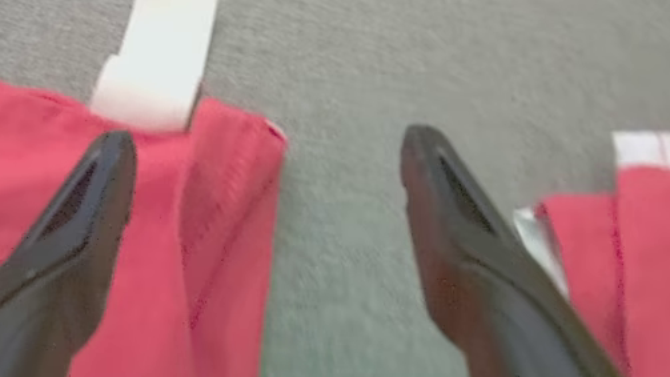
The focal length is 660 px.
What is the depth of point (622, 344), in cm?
14.8
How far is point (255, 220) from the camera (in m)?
0.16
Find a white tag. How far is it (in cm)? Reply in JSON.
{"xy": [152, 73], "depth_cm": 18.6}
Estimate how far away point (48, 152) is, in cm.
16.1
